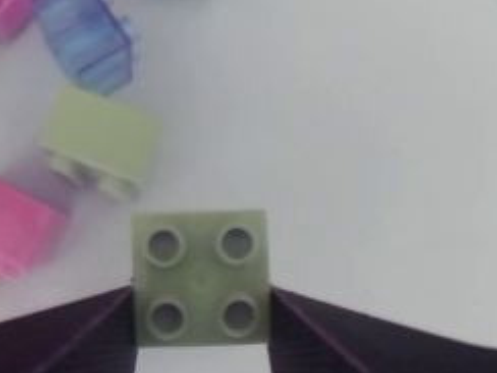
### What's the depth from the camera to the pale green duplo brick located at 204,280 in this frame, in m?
Close to 0.100 m.

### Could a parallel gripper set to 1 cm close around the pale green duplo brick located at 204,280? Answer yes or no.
no

